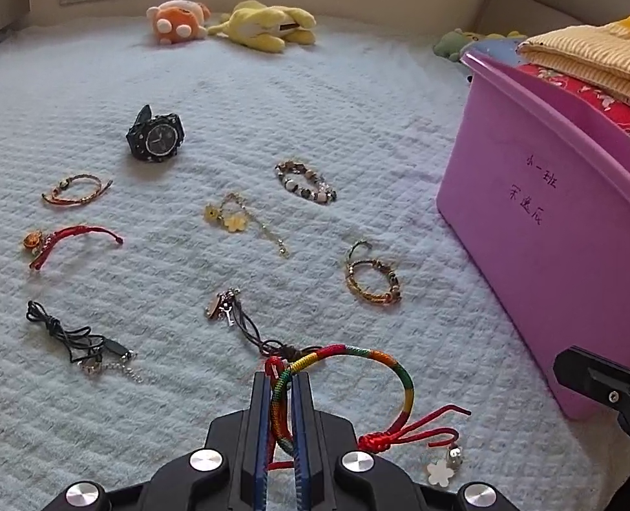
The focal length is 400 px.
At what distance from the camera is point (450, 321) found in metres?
0.332

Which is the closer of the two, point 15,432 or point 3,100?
point 15,432

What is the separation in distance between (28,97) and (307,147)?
1.630 feet

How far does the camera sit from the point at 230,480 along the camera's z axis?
0.217ft

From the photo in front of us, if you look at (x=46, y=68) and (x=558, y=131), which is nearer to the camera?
(x=558, y=131)

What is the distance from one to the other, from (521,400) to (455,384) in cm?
6.5

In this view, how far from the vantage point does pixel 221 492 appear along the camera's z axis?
64 millimetres

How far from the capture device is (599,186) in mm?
231

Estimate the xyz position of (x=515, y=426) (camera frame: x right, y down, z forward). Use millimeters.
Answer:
(161, 130, 264)

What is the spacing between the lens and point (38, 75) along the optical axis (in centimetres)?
58.9

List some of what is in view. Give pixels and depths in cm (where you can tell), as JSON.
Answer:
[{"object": "red cord bracelet", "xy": [51, 244]}, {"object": "gold woven bracelet", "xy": [371, 282]}, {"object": "rainbow braided bracelet", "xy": [400, 376]}, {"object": "small white flower charm", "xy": [442, 471], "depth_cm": 22.9}, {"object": "beaded bracelet", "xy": [305, 180]}, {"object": "black watch", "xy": [155, 142], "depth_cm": 41.8}]

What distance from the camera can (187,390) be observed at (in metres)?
0.238

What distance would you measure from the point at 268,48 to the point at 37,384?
2.733ft

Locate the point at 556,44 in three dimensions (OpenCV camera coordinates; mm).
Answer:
(449, -392, 552)

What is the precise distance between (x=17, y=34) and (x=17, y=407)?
124.7cm

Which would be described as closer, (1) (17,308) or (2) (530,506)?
(2) (530,506)

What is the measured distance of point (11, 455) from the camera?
0.555ft

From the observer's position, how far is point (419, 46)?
1233 mm
